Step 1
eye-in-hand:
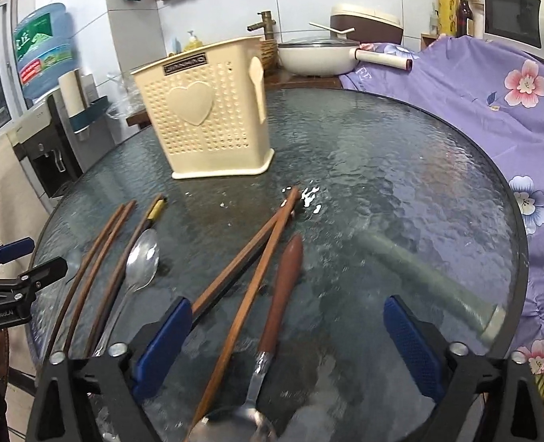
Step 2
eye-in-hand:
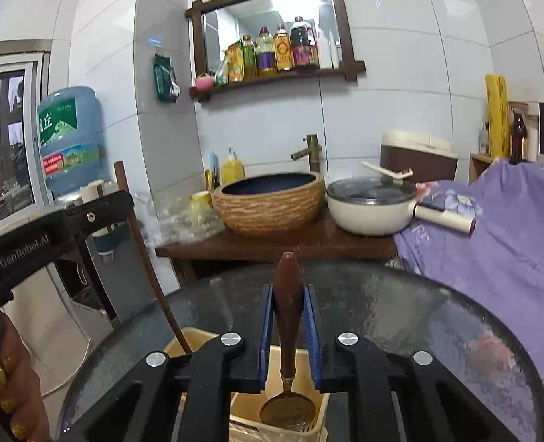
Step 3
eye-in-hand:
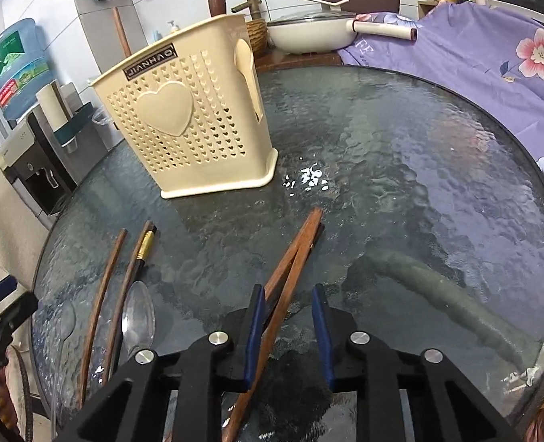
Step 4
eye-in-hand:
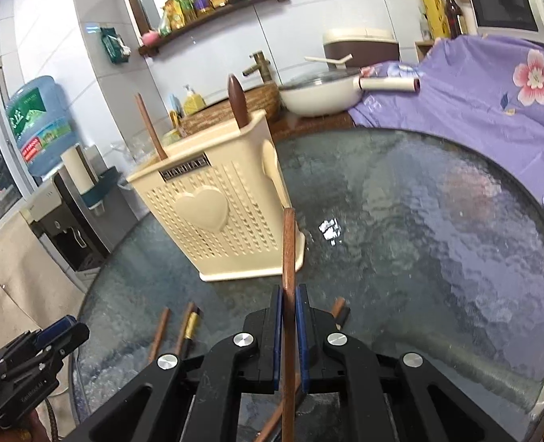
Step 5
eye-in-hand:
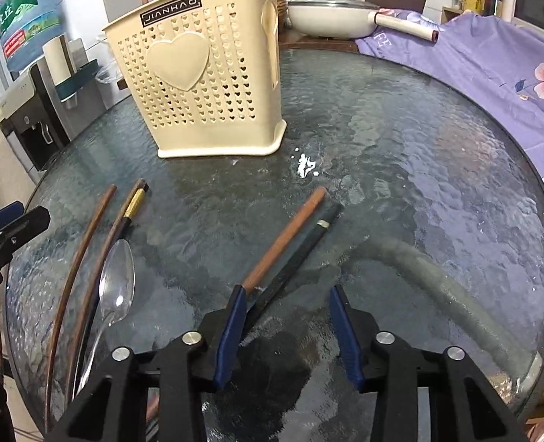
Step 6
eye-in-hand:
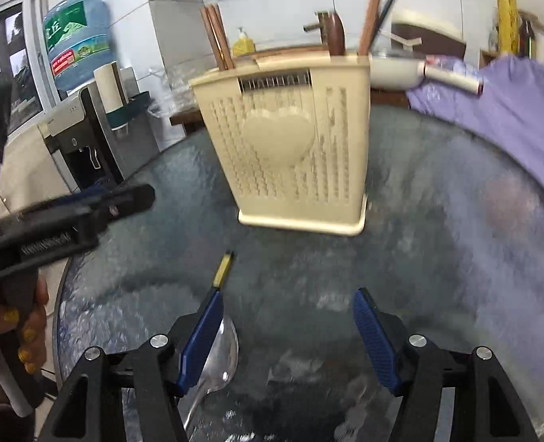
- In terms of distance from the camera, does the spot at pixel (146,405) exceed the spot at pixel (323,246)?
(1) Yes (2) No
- 2
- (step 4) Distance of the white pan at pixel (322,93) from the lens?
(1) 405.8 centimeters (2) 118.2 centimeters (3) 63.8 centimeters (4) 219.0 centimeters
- 3
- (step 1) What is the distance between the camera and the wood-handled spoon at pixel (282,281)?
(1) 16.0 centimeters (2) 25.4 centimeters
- 1
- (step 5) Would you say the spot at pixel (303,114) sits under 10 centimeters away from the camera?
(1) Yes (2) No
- 2
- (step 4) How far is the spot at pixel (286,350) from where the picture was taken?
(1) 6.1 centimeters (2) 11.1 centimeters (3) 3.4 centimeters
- 2
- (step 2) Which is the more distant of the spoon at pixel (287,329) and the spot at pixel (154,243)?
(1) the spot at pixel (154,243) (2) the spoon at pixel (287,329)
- 1
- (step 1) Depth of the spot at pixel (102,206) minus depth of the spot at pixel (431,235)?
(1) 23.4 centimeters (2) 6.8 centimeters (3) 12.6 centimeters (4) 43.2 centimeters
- 3
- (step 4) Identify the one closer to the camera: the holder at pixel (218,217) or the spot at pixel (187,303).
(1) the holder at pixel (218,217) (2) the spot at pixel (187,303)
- 1
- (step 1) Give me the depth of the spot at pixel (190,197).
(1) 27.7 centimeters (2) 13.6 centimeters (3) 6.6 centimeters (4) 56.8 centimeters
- 1
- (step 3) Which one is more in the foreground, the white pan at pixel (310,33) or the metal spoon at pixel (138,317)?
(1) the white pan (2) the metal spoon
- 2
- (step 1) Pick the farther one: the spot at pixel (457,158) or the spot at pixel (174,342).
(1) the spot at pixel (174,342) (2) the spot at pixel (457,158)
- 2
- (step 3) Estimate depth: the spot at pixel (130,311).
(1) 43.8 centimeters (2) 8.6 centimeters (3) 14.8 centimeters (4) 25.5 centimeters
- 3
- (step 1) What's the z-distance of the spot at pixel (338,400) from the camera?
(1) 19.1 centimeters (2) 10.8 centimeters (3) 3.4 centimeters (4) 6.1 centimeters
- 2
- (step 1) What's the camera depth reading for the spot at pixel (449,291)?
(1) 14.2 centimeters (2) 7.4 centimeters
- 1
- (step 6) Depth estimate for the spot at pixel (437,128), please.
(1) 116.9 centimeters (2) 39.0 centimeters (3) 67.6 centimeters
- 2
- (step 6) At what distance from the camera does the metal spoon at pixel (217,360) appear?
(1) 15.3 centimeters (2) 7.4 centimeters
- 1
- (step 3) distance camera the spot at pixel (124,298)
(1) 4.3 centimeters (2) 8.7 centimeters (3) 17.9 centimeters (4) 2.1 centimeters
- 3
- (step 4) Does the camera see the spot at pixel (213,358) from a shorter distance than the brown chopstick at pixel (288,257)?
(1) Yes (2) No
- 1
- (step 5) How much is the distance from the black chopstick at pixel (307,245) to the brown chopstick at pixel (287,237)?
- 1.4 centimeters
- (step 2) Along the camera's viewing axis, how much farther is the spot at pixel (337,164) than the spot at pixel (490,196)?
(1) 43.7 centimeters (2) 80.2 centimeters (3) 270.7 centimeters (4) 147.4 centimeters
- 1
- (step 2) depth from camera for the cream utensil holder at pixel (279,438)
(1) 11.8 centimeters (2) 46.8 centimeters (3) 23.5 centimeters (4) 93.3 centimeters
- 1
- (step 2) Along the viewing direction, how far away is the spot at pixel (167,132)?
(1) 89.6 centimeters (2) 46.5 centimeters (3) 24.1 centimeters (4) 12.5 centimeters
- 1
